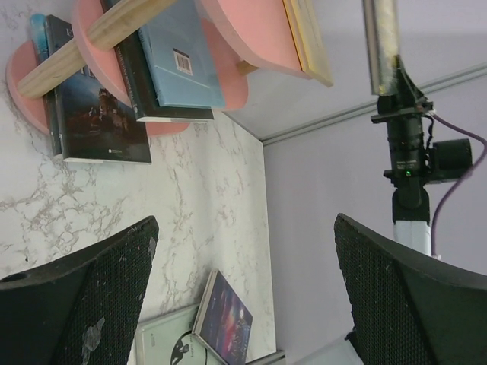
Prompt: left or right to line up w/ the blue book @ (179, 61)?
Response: left

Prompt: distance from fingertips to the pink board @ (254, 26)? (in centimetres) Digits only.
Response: 26.1

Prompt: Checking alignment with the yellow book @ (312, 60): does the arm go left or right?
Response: right

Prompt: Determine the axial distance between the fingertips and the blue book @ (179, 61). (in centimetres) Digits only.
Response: 32.0

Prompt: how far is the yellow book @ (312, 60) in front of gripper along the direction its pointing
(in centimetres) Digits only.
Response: 36.6

